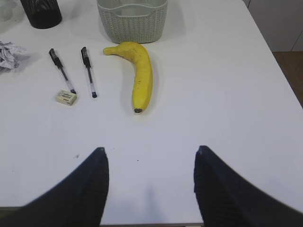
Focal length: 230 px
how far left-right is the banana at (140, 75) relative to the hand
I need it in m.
Left 0.011 m.
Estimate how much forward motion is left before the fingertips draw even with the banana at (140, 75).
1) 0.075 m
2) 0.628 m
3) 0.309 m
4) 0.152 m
3) 0.309 m
